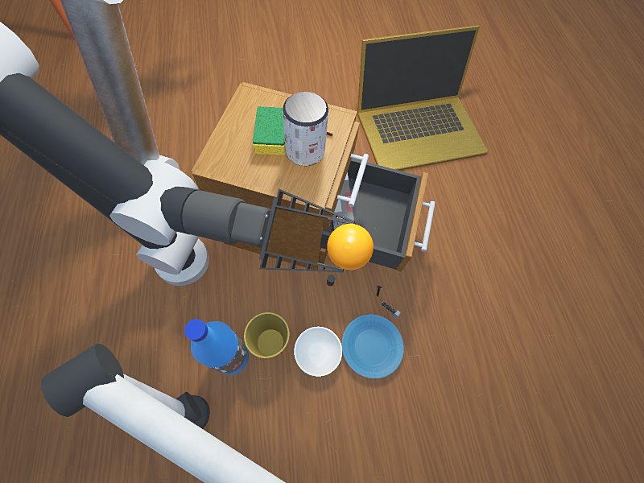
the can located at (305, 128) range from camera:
568 millimetres
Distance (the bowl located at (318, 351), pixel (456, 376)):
315 millimetres
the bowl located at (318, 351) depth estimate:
807 millimetres
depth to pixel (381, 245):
810 millimetres
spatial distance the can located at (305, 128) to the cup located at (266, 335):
476 millimetres
